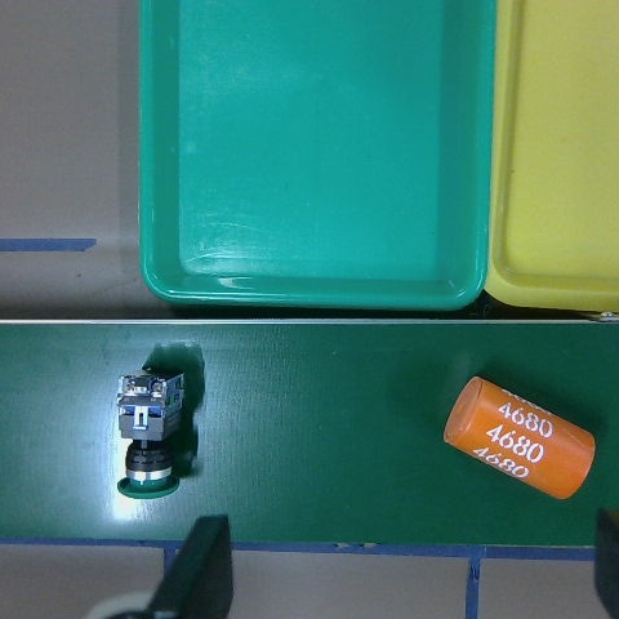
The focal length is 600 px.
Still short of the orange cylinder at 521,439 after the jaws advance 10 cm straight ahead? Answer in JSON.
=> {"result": true}
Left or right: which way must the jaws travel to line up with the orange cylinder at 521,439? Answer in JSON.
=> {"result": "right"}
